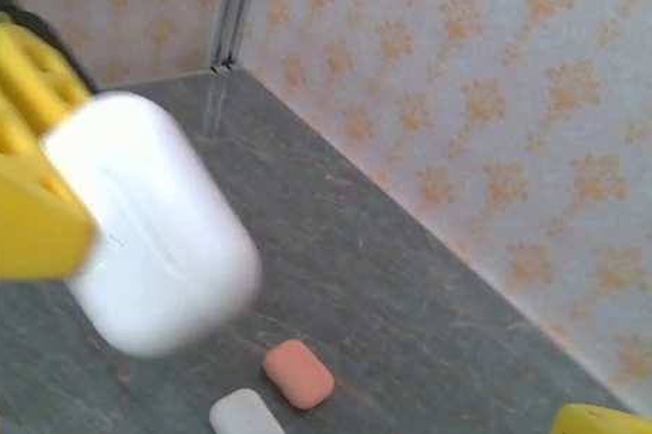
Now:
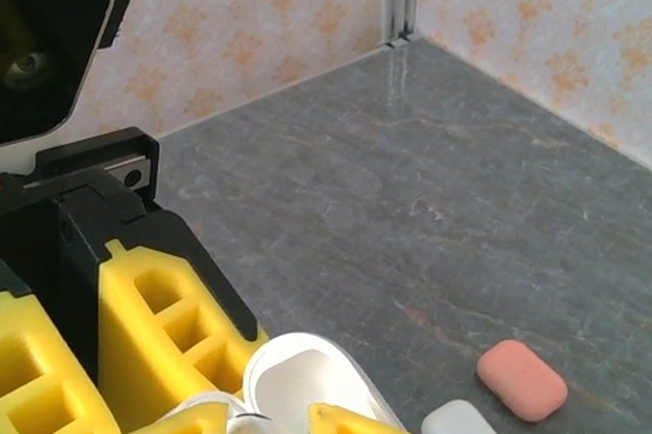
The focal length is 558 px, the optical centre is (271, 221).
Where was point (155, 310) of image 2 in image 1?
moved
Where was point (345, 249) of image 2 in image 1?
hidden
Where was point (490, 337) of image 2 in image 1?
[276, 338]
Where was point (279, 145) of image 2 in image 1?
hidden
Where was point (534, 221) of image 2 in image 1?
[321, 243]
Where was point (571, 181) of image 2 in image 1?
[352, 214]
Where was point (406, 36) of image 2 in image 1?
[229, 65]
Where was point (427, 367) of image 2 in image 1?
[220, 361]
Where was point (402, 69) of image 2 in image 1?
[221, 93]
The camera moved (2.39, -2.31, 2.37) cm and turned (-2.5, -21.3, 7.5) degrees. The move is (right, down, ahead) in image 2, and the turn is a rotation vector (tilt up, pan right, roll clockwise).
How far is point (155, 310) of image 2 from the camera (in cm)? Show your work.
In image 1: it moved, so can't triangulate
Estimated depth ≈ 13.1 cm
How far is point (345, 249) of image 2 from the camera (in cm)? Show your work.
In image 1: hidden, so can't triangulate
Estimated depth ≈ 53.7 cm
